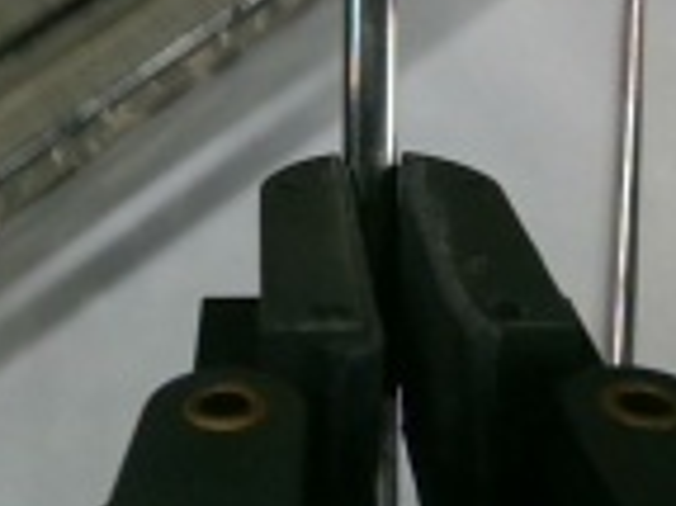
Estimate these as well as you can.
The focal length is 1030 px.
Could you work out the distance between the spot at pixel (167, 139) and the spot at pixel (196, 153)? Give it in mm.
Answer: 7 millimetres.
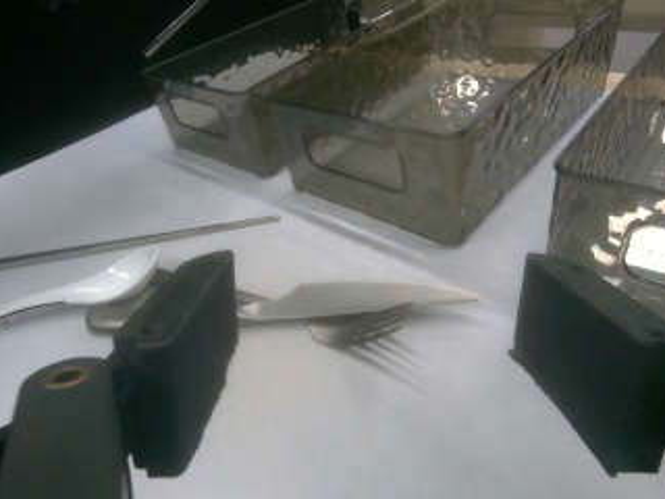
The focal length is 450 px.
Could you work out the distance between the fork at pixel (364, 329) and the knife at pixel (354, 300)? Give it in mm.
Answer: 22 millimetres.
